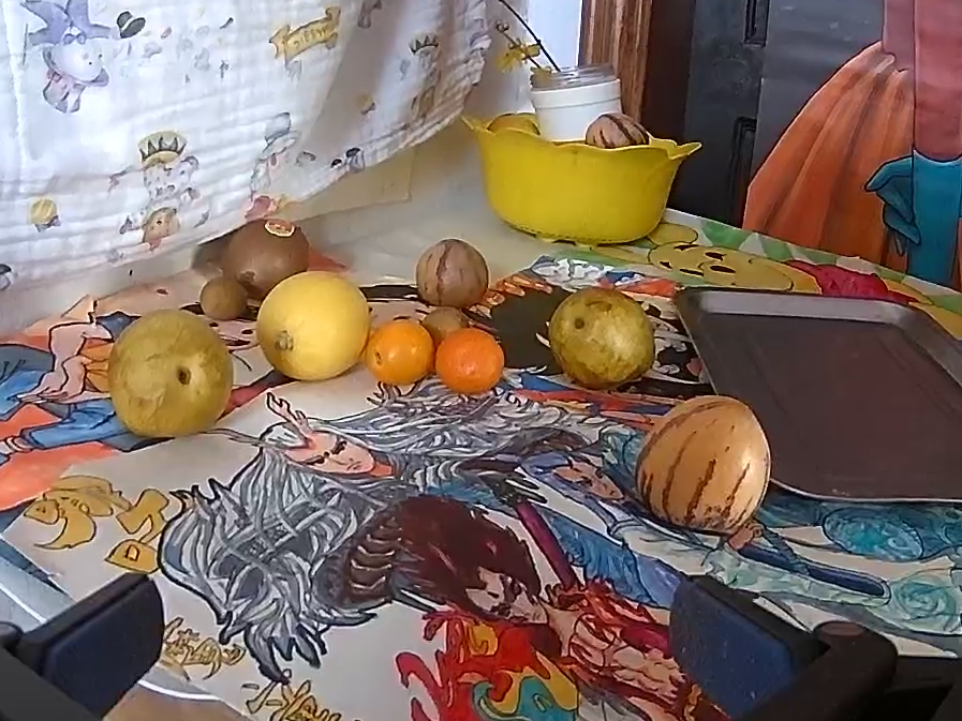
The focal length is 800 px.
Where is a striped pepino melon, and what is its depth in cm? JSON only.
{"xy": [705, 465], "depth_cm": 27.4}
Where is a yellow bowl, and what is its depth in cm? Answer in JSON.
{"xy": [585, 194], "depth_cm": 64.8}
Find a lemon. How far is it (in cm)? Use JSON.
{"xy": [311, 325], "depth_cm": 36.7}
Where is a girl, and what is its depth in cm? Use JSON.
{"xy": [948, 169], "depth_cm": 81.1}
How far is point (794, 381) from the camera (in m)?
0.430
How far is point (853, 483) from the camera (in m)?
0.323
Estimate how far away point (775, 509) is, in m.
0.305
